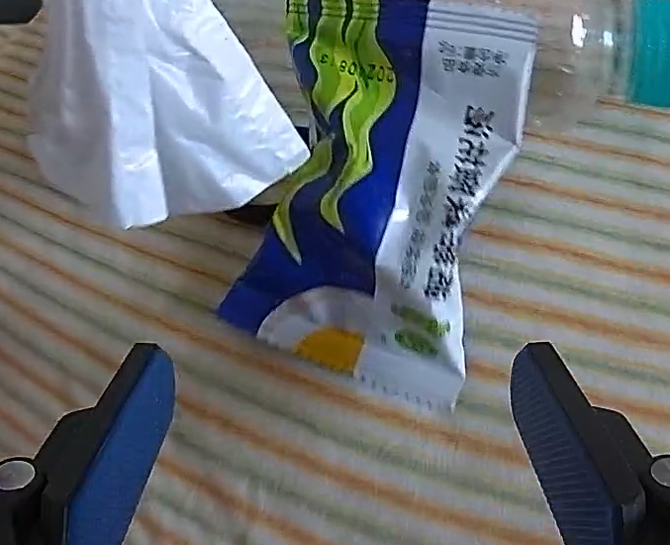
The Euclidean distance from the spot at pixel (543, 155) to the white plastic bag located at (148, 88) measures 0.112 m.
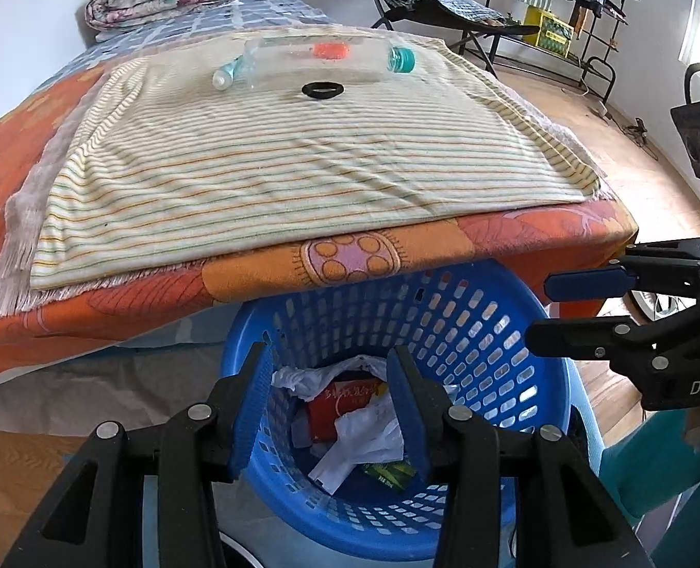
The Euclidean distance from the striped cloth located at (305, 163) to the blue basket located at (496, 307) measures 0.204 m.
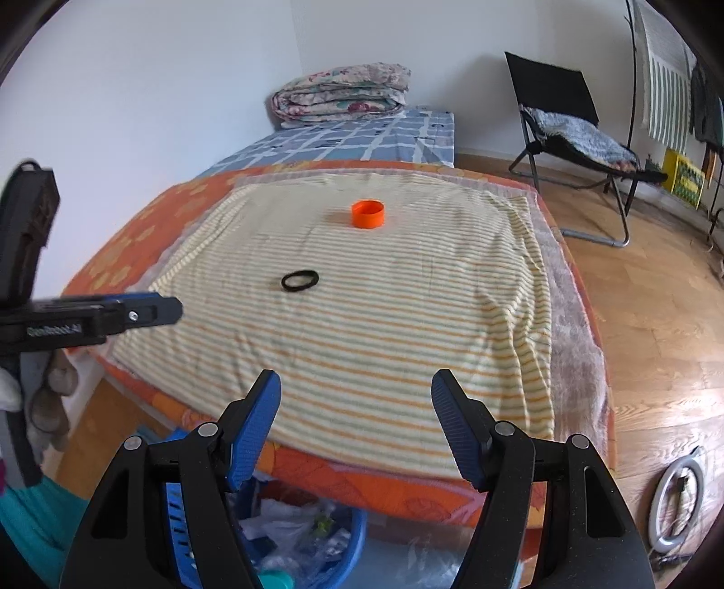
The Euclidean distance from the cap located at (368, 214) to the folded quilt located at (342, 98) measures 1.226 m.
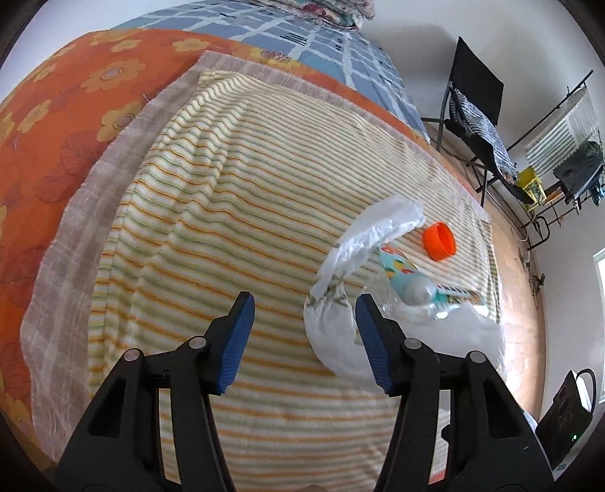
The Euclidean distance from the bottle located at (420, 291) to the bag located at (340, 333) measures 0.056 m.
